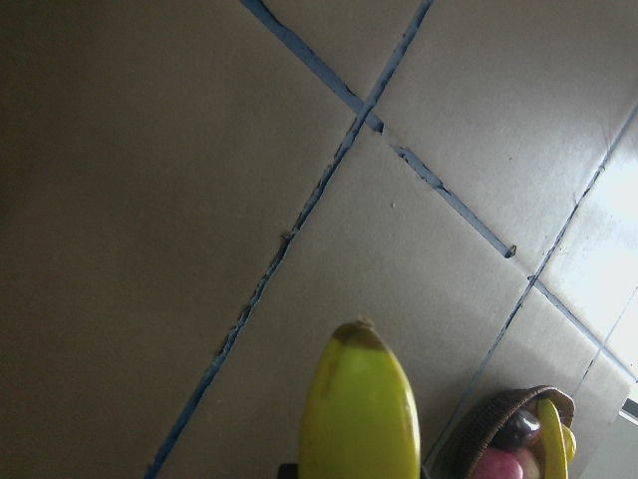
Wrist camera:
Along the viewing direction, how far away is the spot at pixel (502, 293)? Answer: Around 22.9 inches
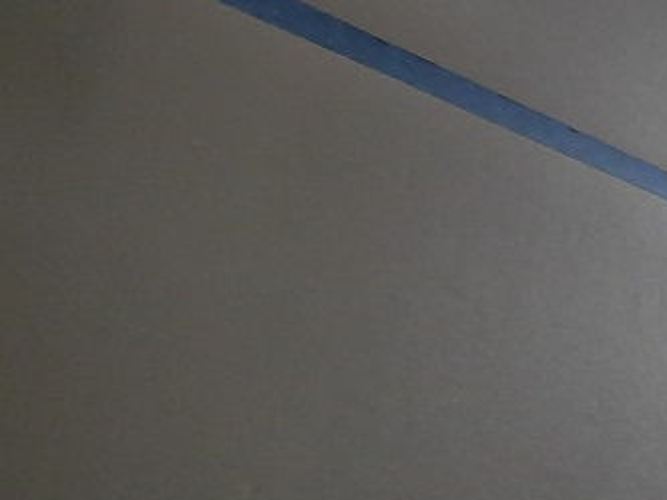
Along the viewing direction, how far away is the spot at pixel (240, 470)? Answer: Around 11.0 inches
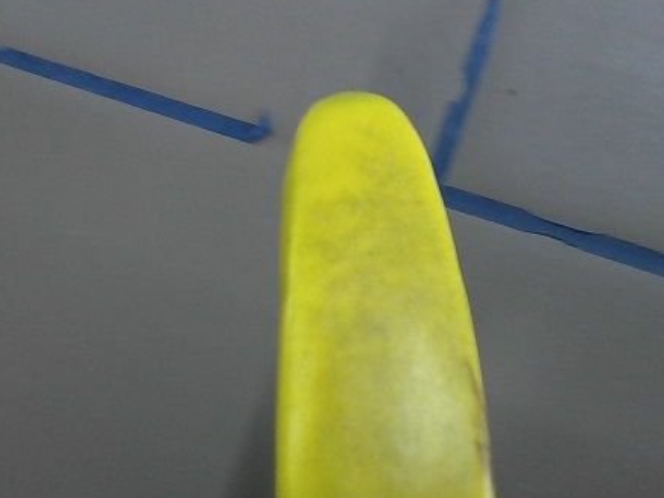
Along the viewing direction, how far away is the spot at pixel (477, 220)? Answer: Around 12.9 inches
